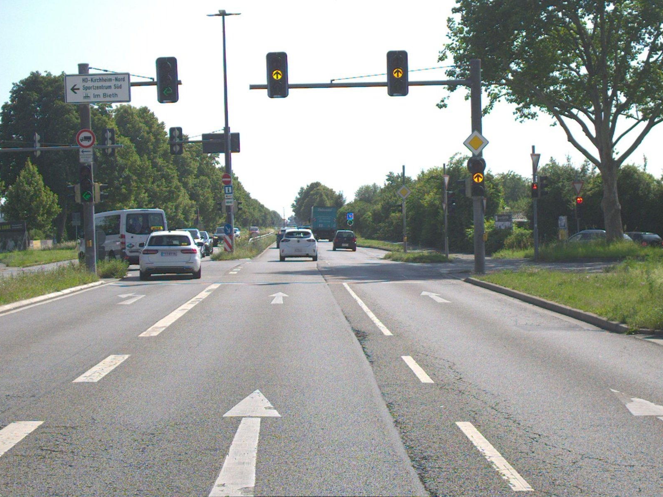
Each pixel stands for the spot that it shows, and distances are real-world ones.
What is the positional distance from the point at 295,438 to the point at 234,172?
5962cm

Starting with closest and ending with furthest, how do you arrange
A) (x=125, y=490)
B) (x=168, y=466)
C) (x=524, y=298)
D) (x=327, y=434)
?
1. (x=125, y=490)
2. (x=168, y=466)
3. (x=327, y=434)
4. (x=524, y=298)

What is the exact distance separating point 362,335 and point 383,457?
1041 cm

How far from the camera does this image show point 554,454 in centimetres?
988

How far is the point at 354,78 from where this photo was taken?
4379 cm

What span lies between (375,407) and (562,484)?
3902 millimetres

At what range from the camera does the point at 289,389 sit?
45.3ft

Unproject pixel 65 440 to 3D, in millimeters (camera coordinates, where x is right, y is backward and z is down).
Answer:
(-1969, -10495, 1411)

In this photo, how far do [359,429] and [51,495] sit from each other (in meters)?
3.36

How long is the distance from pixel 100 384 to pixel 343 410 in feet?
10.1

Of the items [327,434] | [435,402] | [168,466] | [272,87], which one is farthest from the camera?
[272,87]

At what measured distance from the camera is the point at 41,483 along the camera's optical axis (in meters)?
8.67

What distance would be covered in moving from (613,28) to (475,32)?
6.44 m

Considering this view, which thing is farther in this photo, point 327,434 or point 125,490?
point 327,434

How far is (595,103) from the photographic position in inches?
2361

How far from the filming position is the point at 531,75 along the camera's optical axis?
55.2m

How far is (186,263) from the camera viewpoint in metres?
41.8

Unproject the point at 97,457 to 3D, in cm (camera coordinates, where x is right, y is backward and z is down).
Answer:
(-159, -967, 141)

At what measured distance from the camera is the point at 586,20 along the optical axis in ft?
179

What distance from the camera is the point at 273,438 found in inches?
413

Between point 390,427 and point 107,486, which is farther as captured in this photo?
point 390,427

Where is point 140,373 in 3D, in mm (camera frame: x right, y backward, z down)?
(-2049, -15206, 1329)

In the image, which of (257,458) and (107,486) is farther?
(257,458)
